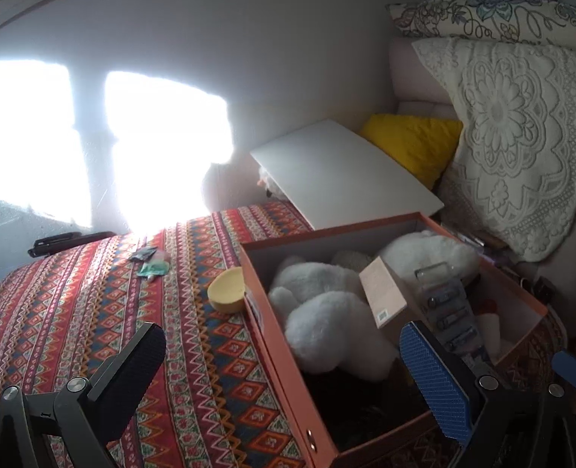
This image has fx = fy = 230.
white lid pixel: x=341, y=174
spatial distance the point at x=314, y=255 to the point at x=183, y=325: 23.4 cm
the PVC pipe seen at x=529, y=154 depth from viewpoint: no PVC pipe in view
